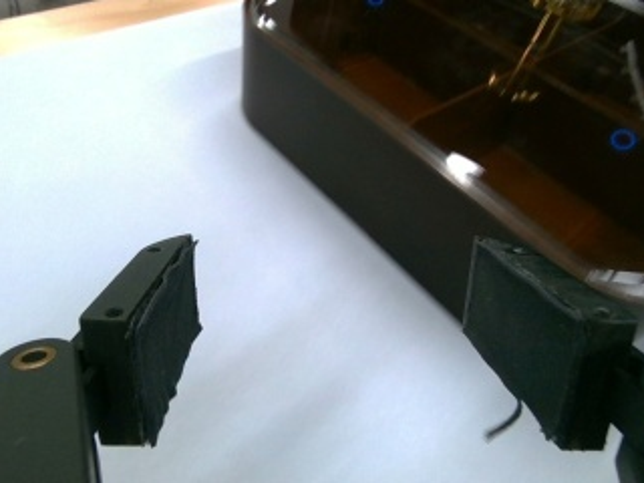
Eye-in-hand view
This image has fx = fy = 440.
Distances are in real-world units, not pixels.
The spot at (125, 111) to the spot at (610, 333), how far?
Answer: 27.0cm
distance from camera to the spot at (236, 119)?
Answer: 27.2cm
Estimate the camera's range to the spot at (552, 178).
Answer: 27.6cm
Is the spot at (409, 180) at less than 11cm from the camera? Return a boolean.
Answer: false
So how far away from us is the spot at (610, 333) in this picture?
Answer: 6.9cm
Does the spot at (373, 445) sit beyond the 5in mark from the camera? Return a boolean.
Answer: true
